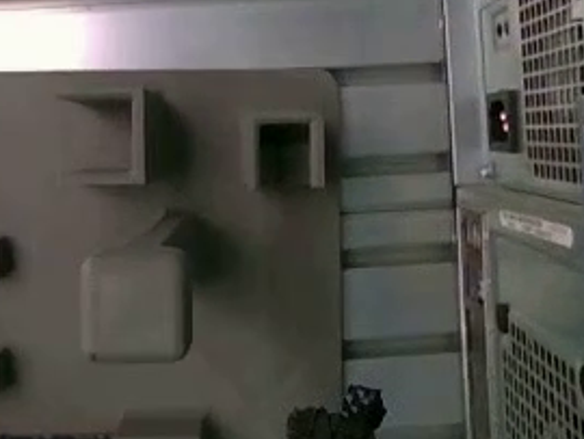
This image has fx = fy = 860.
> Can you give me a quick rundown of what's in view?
A large flat plate with raised square holders and a rounded block fills the left side. Next to it is a metal surface with horizontal slots, and at the right edge are metal casings with perforated vent panels. A dark, rough-looking object pokes in at the bottom.
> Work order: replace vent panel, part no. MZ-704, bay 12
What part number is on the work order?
MZ-704
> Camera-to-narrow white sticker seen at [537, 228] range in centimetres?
26.1 centimetres
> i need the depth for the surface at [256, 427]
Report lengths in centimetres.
38.0 centimetres
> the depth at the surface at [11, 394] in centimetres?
37.4 centimetres
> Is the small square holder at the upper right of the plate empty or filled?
It looks empty, with just a dark opening visible.
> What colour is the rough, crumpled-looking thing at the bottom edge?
It's black.
